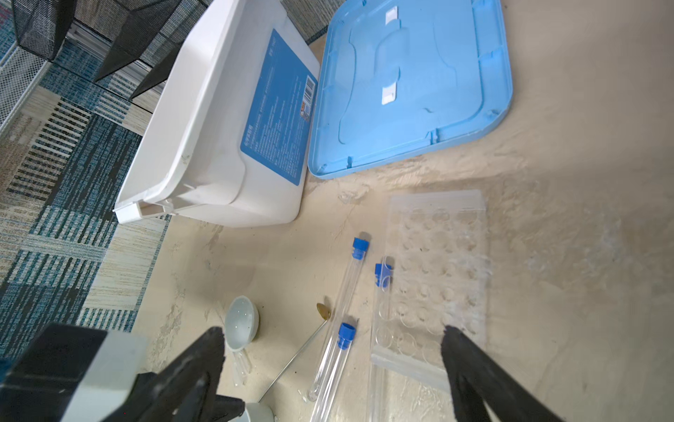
is the white bin at (193, 176) left or right of the thin metal rod at (305, 345) in this picture? Left.
If someone slid the thin metal rod at (305, 345) over to the white bin at (193, 176), would it travel up or down in the frame? Up.
would the gripper's fingertips end up short of the white bin at (193, 176) after going 8 cm forward? Reply YES or NO. YES.
